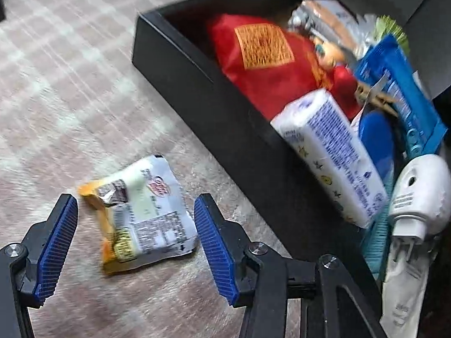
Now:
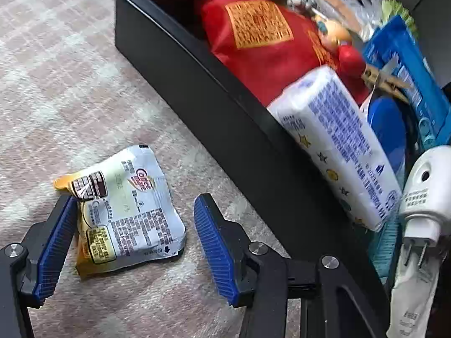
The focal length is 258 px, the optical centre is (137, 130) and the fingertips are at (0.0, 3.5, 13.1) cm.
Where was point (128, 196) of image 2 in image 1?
[147, 201]
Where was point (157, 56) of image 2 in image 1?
[173, 74]
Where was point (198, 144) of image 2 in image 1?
[208, 154]
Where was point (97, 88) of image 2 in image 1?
[116, 101]
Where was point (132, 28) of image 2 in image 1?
[151, 48]
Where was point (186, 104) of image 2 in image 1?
[198, 118]
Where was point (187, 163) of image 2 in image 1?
[199, 171]
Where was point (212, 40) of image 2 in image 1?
[222, 60]
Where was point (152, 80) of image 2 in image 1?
[166, 95]
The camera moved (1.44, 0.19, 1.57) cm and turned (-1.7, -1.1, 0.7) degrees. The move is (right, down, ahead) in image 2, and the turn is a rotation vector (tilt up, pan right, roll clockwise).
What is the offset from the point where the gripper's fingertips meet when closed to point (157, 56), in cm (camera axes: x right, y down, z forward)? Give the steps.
Same point in image 1: (173, 74)
Lens distortion: small
Without the rotation = (173, 74) rotated by (1.7, 1.1, -0.7) degrees = (178, 65)
Shift in x = 178 − 157 = 21 px
Pixels from centre = 178 − 137 = 41 px
Depth = (focal length × move right − pixels from centre × move ahead) / shift = (258 × 1.44 − 41 × 1.57) / 21 = (371.52 − 64.37) / 21 = 307.15 / 21 = 14.6 cm
Right of the camera = (x − centre x) × depth / focal length = (157 − 137) × 14.6 / 258 = 1.1 cm
Down from the camera = (y − centre y) × depth / focal length = (56 − 130) × 14.6 / 258 = -4.2 cm
Offset = (right, down, depth) − fingertips = (1.1, -4.2, 14.6) − (0.0, 3.5, 13.1) = (1.1, -7.7, 1.5) cm
Is that point where the fingertips would close? no
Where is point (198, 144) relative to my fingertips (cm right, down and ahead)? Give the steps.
Same point in image 1: (208, 154)
Lens distortion: too large to triangulate
Depth by eye ≈ 14.8 cm
Right of the camera = (x − centre x) × depth / focal length = (198 − 137) × 14.8 / 258 = 3.5 cm
Down from the camera = (y − centre y) × depth / focal length = (144 − 130) × 14.8 / 258 = 0.8 cm
Offset = (right, down, depth) − fingertips = (3.5, 0.8, 14.8) − (0.0, 3.5, 13.1) = (3.5, -2.7, 1.7) cm
Is that point where the fingertips would close? no
